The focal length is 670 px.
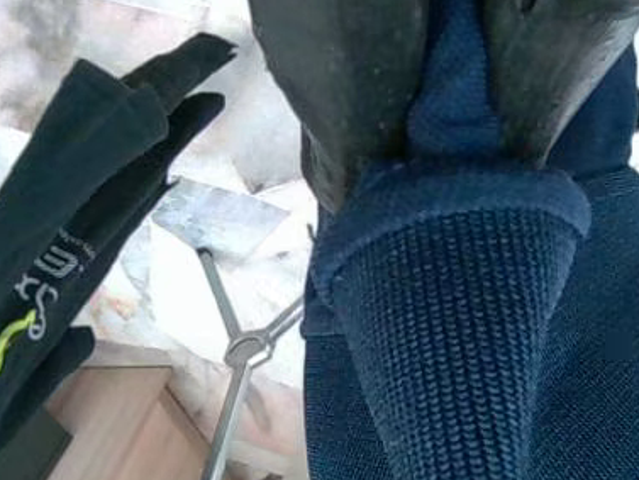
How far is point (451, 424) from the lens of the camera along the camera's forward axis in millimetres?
58

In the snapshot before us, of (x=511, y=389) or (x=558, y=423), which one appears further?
(x=558, y=423)

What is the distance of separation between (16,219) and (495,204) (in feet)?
1.852

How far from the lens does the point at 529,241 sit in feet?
0.204

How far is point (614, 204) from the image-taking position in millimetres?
122

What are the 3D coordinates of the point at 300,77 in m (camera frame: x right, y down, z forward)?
(-0.002, -0.015, 0.065)

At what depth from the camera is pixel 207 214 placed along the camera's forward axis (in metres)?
1.239

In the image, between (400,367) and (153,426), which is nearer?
(400,367)

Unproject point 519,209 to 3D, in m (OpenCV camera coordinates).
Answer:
(0.019, -0.003, 0.062)

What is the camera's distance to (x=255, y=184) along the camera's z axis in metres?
1.169

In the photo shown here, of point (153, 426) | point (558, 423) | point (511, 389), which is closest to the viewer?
point (511, 389)

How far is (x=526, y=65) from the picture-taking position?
0.198 feet

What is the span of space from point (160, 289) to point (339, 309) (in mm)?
1383

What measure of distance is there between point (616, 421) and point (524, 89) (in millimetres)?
64

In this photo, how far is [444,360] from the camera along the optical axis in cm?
6.0

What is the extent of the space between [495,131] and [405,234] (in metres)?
0.014

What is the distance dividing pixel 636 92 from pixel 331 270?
94 mm

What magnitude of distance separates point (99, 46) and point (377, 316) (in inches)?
44.39

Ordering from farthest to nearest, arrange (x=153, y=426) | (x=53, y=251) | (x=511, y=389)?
(x=153, y=426) > (x=53, y=251) > (x=511, y=389)

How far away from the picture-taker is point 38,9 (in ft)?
3.547

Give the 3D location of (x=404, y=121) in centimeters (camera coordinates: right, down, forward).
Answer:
(0.8, -1.2, 6.7)

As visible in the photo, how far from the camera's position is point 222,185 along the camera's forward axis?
3.908ft
